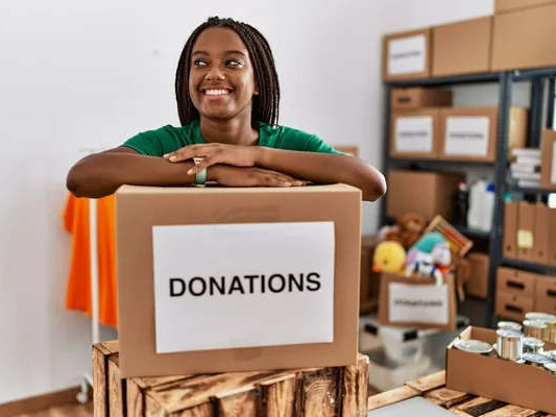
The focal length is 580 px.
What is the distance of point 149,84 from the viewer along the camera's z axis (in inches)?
114

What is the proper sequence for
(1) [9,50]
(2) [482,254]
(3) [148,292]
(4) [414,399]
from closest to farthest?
(3) [148,292] < (4) [414,399] < (1) [9,50] < (2) [482,254]

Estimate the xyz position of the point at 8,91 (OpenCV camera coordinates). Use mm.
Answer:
(-1168, -509, 2533)

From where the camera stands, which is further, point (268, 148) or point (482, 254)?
point (482, 254)

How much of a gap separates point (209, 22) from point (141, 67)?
6.08 ft

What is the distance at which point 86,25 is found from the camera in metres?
2.68

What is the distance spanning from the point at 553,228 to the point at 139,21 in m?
2.24

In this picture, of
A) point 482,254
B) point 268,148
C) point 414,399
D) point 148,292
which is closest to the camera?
point 148,292

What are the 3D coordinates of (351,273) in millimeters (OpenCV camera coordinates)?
(112, 100, 892)

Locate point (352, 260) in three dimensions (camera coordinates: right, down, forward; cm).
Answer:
(11, 8, 89)

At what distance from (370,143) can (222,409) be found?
317cm

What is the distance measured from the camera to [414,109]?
358cm

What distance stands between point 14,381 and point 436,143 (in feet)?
8.46

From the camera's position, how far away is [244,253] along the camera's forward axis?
0.84 meters

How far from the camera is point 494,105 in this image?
10.6ft

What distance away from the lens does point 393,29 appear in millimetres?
3784

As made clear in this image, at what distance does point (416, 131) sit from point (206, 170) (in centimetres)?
279

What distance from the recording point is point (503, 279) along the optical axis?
3055 millimetres

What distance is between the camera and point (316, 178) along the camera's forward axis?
1.01m

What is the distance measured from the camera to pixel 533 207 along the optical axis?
2865 mm

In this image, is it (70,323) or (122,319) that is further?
(70,323)

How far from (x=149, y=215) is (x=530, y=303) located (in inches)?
102

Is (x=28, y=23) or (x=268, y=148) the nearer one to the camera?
(x=268, y=148)
